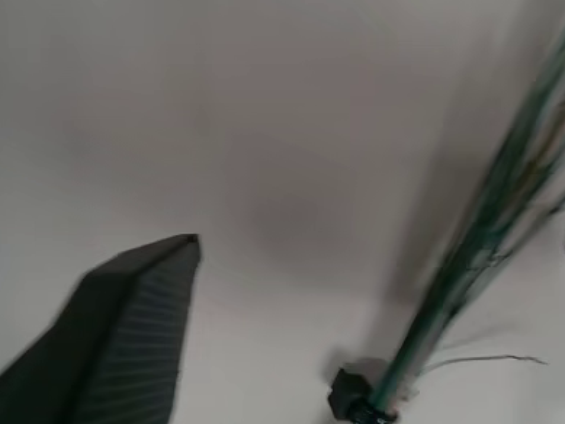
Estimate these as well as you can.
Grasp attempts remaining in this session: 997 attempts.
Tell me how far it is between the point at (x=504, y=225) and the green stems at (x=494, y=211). roughly 0.3 centimeters
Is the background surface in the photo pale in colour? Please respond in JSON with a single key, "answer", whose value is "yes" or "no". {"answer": "yes"}
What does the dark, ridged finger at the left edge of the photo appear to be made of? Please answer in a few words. Black plastic or rubber
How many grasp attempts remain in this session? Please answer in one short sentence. There are 997 attempts remaining in this session.
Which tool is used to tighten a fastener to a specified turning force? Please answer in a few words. A torque wrench
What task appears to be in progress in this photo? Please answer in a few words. Apparently handling a bundle of green strands
